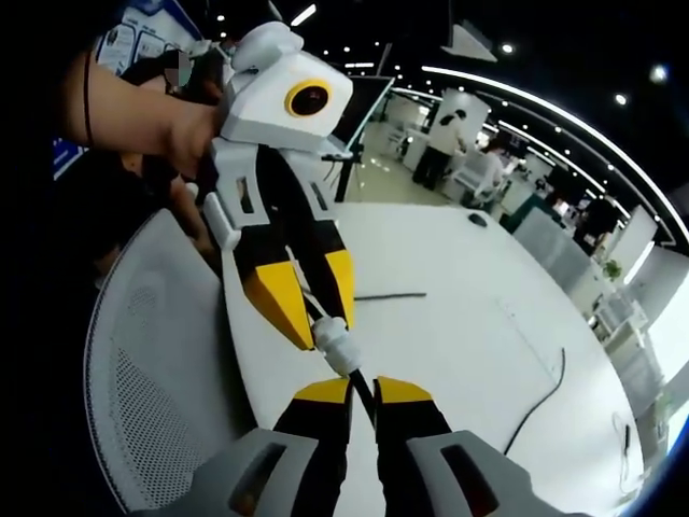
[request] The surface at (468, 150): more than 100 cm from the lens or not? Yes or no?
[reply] Yes.
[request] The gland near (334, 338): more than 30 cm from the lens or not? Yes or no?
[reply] No.
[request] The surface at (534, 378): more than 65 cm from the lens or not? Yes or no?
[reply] No.
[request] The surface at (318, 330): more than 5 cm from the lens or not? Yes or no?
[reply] Yes.
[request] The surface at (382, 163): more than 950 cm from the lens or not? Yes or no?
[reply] No.
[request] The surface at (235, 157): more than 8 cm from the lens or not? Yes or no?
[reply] Yes.
